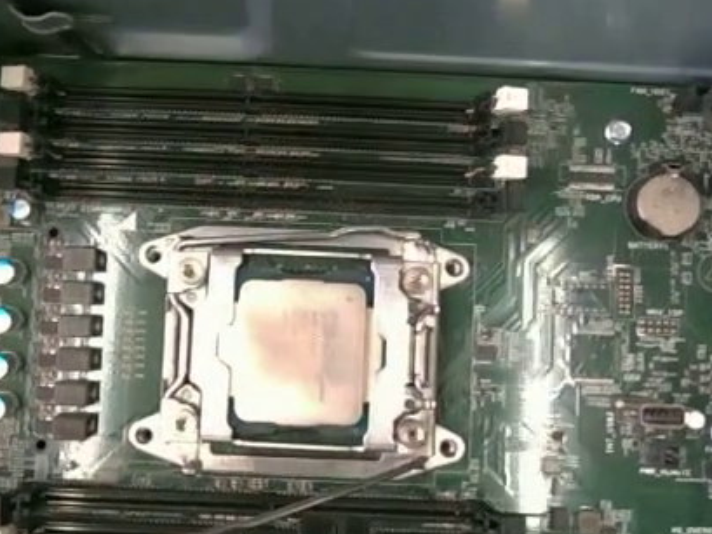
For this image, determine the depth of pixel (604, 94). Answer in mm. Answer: 232 mm
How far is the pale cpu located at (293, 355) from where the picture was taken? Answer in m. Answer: 0.205 m
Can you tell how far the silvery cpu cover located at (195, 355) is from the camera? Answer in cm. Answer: 20.5 cm
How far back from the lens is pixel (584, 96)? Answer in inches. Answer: 9.1 in
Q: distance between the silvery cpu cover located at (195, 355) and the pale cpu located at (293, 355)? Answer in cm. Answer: 2.9 cm
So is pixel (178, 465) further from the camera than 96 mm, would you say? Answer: Yes
